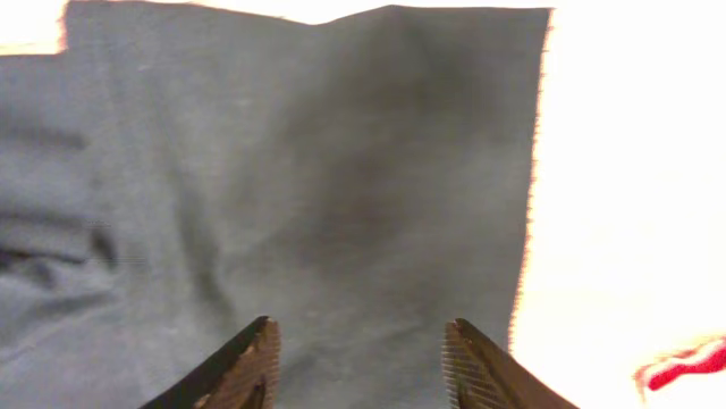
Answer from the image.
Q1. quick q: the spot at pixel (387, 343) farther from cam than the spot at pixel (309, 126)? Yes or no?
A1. Yes

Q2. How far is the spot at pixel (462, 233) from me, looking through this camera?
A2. 18.8 centimetres

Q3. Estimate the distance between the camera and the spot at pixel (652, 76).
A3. 16.4 centimetres

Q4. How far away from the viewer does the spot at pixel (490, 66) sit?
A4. 16.7 centimetres

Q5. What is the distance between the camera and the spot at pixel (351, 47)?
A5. 16.8 centimetres

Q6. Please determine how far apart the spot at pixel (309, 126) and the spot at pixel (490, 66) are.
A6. 8.8 centimetres

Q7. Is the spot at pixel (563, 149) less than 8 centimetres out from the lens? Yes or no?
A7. No

